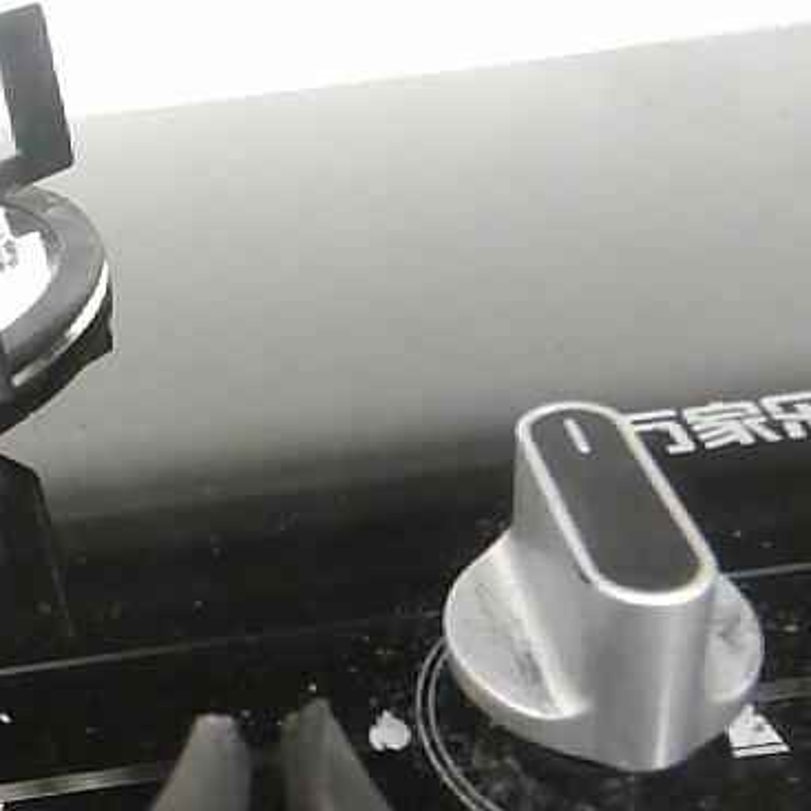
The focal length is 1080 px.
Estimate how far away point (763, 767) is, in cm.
15.0
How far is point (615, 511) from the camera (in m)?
0.14
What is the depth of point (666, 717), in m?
0.13
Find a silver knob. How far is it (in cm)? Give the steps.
Pixel: (599, 630)
Edges: (556, 750), (666, 480)
Apparent size = √((666 - 556)² + (750 - 480)²) = 292 px
Actual size ≈ 3.8 cm
Depth = focal length · actual size / apparent size = 1080 · 3.8 / 292 = 14.1 cm
